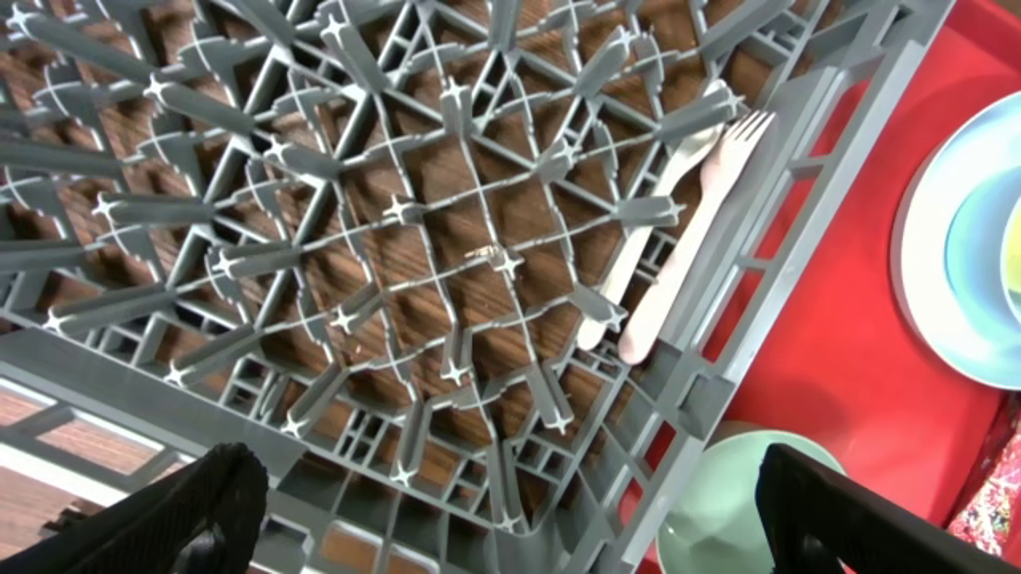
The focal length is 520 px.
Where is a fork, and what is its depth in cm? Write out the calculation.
Position in the image: (725, 165)
Edges: (622, 359), (754, 112)
Apparent size = √((754 - 622)² + (359 - 112)²) = 280 px
Real size ≈ 15.7 cm
Depth = focal length × real size / apparent size = 520 × 15.7 / 280 = 29.2 cm
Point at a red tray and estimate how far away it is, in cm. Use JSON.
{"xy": [849, 383], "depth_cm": 33.5}
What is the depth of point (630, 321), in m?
0.30
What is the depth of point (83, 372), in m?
0.27
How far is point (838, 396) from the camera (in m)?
0.34
